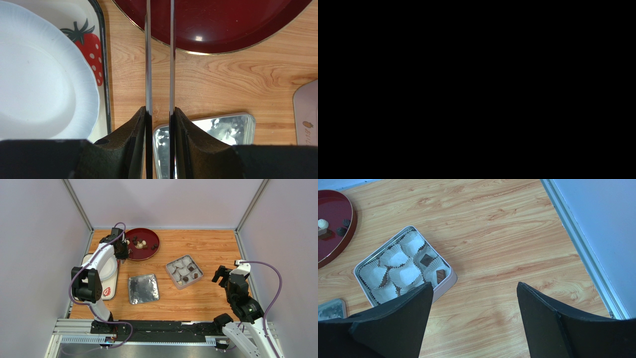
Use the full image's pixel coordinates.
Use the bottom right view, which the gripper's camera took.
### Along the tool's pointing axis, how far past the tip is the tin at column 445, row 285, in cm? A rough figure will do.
12

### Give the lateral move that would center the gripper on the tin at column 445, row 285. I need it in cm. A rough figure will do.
7 left

